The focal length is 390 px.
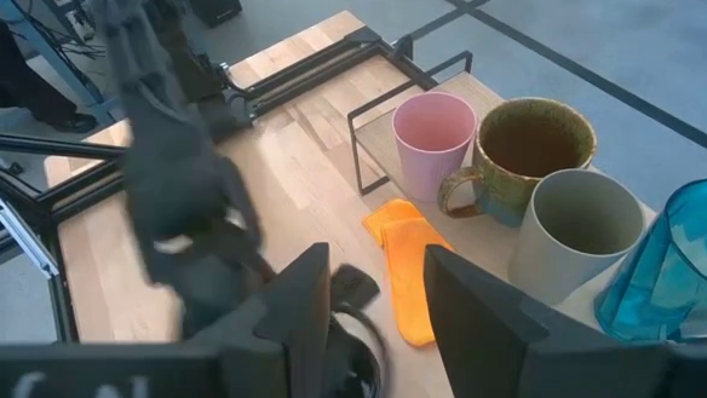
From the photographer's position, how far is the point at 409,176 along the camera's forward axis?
1.429 feet

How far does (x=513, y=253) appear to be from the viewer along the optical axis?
0.386 m

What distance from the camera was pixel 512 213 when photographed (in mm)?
391

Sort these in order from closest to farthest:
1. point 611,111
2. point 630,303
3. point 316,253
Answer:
point 316,253 → point 630,303 → point 611,111

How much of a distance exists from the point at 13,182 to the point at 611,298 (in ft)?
2.770

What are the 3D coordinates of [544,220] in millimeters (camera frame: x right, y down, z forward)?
(166, 19, 347)

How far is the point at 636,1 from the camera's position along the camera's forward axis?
6.977ft

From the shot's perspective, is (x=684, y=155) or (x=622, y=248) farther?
(x=684, y=155)

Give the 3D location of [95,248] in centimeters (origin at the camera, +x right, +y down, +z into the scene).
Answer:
(-44.0, 8.4, 66.2)

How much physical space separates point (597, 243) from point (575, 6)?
2.374 meters

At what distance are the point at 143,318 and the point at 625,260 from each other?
60.5 centimetres

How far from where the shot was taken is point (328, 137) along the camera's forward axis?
74.0cm

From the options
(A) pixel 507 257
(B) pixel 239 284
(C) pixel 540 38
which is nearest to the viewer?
(B) pixel 239 284

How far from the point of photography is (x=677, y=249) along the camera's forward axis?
250 millimetres

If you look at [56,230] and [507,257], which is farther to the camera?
[56,230]

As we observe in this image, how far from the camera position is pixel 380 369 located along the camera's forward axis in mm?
506

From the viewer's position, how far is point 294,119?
0.777m

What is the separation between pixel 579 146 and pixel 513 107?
71 millimetres

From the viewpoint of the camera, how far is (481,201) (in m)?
0.401

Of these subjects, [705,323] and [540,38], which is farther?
[540,38]

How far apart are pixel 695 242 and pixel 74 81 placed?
7.148 ft

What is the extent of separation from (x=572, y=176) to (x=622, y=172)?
5.025ft

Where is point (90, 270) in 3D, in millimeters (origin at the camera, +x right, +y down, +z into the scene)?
(-434, 118, 641)
